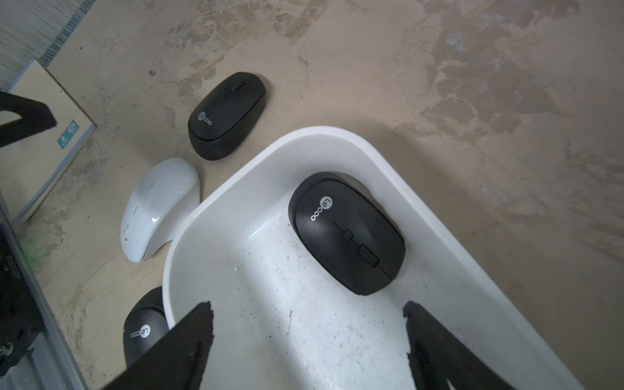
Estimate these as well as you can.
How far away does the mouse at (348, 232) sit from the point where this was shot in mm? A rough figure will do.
162 mm
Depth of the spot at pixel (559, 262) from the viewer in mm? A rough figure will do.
149 mm
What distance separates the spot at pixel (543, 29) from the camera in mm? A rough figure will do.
184 mm
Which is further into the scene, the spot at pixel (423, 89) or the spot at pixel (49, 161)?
The spot at pixel (49, 161)
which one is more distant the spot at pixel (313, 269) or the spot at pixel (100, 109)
The spot at pixel (100, 109)
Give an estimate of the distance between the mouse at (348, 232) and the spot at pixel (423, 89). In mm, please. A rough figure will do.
144 mm
